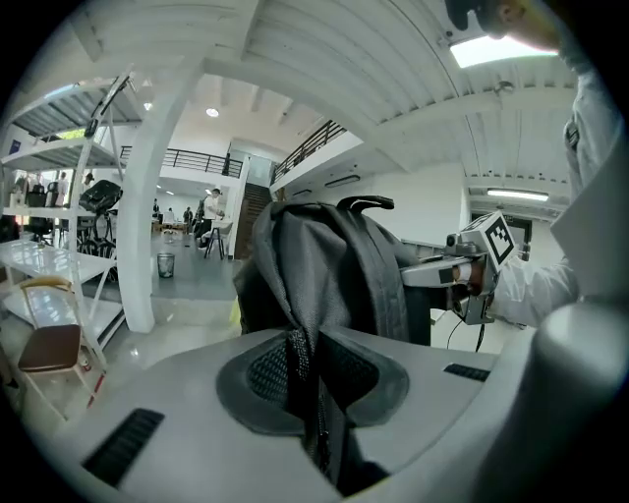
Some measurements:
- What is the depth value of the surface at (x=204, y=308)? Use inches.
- Its depth is about 45.9 inches.
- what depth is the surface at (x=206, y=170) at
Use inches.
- Roughly 194.8 inches.
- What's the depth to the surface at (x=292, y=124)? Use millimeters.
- Somewhere near 5454 millimeters.
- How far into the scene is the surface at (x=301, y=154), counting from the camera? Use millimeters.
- I'd say 4109 millimeters.
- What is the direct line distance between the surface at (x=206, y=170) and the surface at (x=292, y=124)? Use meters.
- Roughly 4.245 meters in a straight line.
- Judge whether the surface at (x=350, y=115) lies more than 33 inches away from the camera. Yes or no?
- Yes.
